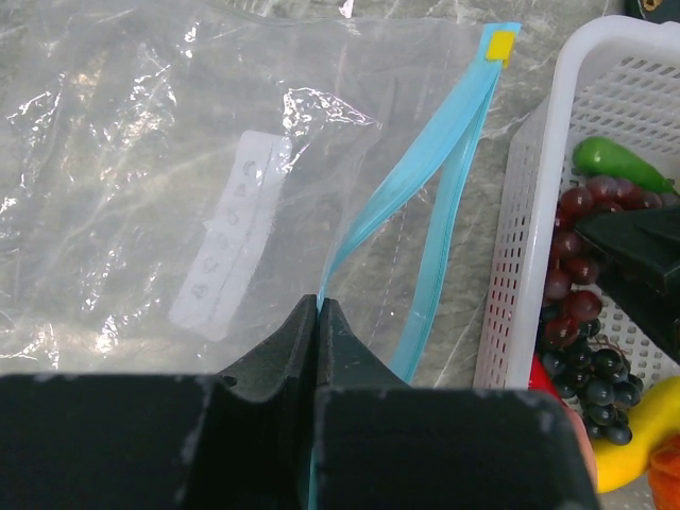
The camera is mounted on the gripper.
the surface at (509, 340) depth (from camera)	23.0 centimeters
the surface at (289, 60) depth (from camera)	30.0 centimeters
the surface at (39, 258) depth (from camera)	27.4 centimeters
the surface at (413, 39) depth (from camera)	31.7 centimeters
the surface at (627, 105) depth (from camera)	28.7 centimeters
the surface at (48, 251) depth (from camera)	27.5 centimeters
